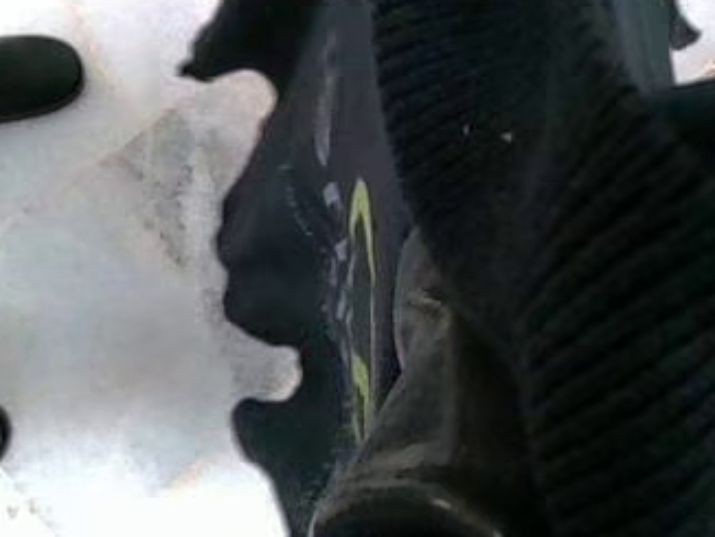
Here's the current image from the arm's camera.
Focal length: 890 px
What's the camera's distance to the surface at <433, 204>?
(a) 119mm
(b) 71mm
(b)
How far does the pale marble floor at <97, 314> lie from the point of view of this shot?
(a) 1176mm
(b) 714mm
(b)
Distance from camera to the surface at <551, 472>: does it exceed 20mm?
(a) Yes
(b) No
(a)
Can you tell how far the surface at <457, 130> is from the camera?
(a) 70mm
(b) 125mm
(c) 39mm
(a)
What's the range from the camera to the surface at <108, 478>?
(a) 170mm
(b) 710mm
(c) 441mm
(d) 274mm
(b)
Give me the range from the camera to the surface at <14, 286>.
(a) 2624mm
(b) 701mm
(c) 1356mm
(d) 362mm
(b)
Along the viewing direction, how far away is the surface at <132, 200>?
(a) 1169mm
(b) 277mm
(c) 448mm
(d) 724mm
(d)
